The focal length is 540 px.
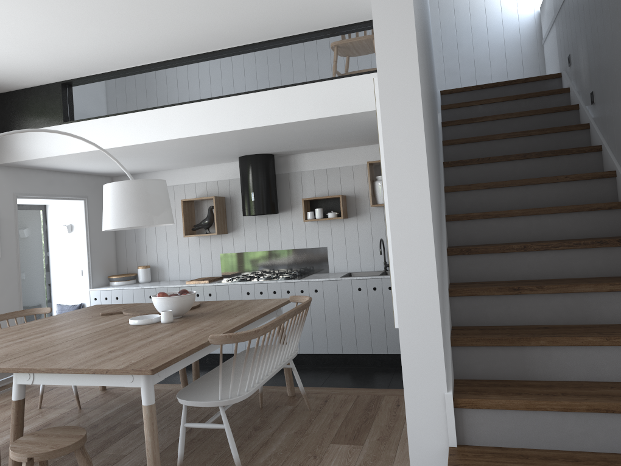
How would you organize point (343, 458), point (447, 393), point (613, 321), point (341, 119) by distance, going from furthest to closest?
point (341, 119) → point (343, 458) → point (613, 321) → point (447, 393)

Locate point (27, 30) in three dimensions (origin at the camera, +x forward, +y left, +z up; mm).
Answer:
(3621, 1999, 1425)

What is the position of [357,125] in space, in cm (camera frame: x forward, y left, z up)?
(470, -40, 94)

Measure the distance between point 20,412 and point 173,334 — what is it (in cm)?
86

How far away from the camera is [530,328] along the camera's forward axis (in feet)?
8.70

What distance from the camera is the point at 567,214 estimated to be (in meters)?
3.17

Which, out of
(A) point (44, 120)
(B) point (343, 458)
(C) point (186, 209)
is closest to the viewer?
(B) point (343, 458)

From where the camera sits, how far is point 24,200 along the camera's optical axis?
5716 millimetres

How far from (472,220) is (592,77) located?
4.66 ft

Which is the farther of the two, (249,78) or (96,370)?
(249,78)

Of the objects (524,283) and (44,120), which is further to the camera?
(44,120)

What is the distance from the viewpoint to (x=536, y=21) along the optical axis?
551 centimetres

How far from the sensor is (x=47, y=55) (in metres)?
4.15

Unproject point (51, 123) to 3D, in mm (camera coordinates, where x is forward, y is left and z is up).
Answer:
(4897, 2445, 1031)

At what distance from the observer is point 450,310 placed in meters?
2.82

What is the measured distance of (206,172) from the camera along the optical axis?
21.6ft

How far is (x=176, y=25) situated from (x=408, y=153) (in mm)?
2358

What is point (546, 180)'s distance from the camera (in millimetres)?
3434

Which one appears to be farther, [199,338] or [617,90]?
[617,90]

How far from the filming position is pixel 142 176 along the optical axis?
6.82 metres

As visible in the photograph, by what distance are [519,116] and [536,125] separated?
147 millimetres

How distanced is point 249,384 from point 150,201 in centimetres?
124

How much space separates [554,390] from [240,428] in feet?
6.88
